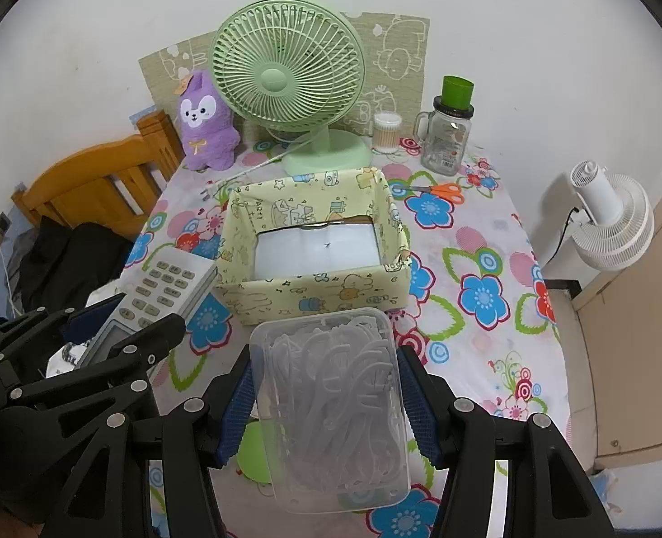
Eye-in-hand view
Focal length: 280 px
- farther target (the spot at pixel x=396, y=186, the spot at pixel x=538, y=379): spot at pixel x=396, y=186
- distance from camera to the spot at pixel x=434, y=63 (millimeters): 413
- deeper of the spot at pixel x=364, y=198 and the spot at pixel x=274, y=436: spot at pixel x=364, y=198
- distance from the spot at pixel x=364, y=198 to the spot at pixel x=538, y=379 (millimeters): 343
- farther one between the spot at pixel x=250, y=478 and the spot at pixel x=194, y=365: spot at pixel x=194, y=365
